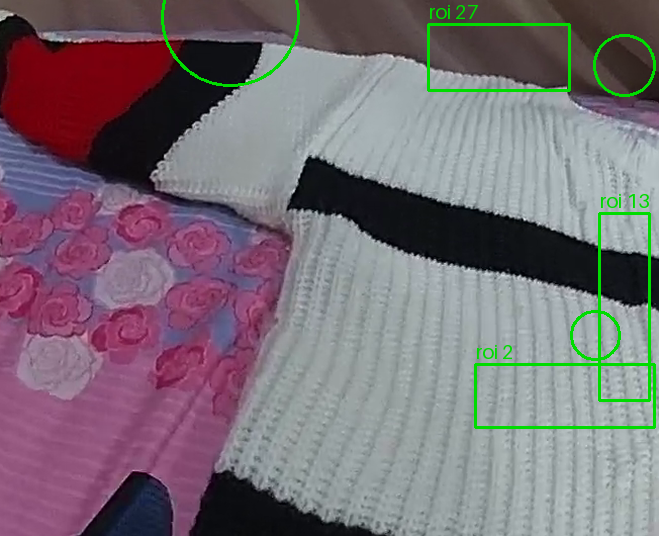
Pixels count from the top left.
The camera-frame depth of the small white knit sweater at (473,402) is 224 mm.
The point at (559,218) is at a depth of 316 mm.
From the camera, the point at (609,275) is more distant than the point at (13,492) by 98 mm.
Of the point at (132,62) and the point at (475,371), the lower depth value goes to the point at (475,371).
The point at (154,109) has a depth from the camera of 340 mm.
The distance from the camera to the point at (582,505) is 191 mm.
